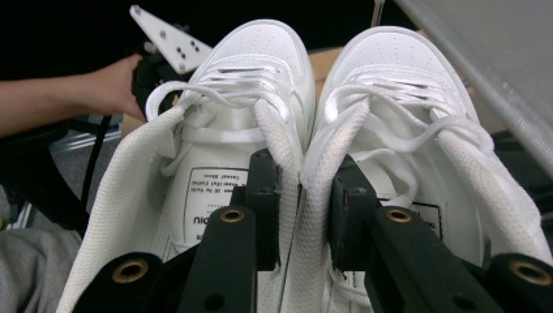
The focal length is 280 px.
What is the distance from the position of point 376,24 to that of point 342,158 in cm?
30.2

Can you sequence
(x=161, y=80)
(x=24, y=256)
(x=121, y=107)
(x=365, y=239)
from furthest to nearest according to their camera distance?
(x=24, y=256) > (x=121, y=107) > (x=161, y=80) > (x=365, y=239)

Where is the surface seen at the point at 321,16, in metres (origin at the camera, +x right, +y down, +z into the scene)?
(0.147, -0.452, 0.912)

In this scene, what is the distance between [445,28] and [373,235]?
258mm

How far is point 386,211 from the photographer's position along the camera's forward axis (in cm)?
7.3

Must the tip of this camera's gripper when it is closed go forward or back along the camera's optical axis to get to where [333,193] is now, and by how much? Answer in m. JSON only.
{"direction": "back", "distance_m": 0.026}

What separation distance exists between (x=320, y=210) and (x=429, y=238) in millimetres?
32

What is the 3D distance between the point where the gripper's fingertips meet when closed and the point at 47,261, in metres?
0.47

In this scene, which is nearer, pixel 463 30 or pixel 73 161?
pixel 463 30

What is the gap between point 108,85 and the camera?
33.2 centimetres

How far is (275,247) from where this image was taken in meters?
0.08

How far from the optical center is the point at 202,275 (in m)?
0.05

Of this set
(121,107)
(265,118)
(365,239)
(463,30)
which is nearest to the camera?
(365,239)

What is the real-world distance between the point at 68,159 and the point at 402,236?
1858 mm

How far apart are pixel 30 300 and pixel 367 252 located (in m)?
0.48

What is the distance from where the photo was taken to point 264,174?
8.7 centimetres

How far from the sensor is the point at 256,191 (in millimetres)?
78

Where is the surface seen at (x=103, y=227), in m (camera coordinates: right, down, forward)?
(-0.056, 0.023, 0.091)

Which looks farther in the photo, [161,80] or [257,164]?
[161,80]

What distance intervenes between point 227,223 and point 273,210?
1.5 cm

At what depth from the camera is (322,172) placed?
0.293 feet

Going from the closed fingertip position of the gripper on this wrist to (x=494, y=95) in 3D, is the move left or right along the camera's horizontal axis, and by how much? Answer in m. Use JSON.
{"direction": "right", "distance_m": 0.145}

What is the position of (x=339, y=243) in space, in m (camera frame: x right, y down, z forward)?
(0.018, 0.024, 0.079)

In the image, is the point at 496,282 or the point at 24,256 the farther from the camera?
the point at 24,256

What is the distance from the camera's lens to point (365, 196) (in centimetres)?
7.5

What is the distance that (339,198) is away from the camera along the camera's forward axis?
8.0 centimetres

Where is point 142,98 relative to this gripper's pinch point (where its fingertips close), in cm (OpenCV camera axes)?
(-15.5, -7.0, 19.9)
